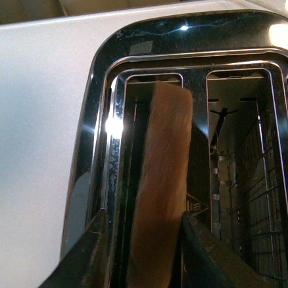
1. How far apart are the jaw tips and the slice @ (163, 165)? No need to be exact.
around 29 mm
